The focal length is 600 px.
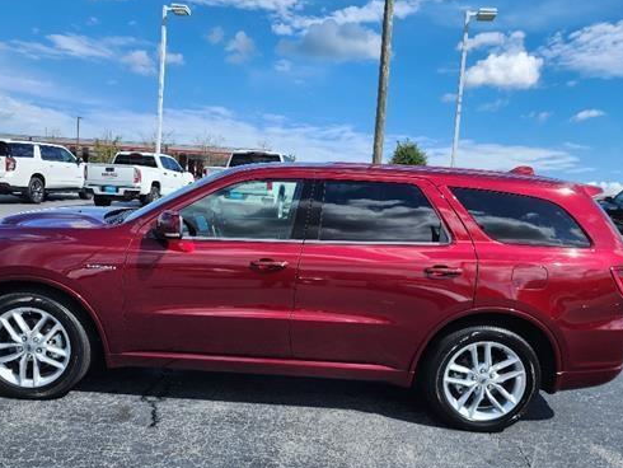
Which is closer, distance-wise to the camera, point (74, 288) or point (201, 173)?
point (74, 288)

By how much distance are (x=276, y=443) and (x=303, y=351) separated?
1.96 feet

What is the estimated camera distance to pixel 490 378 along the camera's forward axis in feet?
12.6

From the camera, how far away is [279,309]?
3747 mm

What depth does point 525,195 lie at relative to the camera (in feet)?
13.0

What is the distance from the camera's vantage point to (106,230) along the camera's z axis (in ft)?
12.7

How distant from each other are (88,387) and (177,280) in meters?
1.14

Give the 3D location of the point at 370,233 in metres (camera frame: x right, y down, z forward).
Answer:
(0.38, 0.00, 3.84)

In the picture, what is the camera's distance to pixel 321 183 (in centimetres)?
397

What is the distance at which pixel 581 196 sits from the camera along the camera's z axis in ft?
13.2

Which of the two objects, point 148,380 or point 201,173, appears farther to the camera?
point 201,173

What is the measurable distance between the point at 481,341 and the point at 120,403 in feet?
7.84

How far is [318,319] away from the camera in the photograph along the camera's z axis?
3.74 metres

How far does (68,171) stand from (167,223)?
19.0 metres

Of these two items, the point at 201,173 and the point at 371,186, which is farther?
the point at 201,173

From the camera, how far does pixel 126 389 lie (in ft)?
13.6

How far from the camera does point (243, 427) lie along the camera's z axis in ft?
12.0

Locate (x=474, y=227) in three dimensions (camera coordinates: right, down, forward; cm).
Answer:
(104, -4, 387)

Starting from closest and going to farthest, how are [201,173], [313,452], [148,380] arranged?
[313,452]
[148,380]
[201,173]

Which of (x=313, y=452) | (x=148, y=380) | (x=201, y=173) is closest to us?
(x=313, y=452)

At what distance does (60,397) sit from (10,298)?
74cm

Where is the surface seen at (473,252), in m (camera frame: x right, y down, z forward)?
(1.01, 0.12, 3.79)

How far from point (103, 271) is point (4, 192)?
17.0 metres
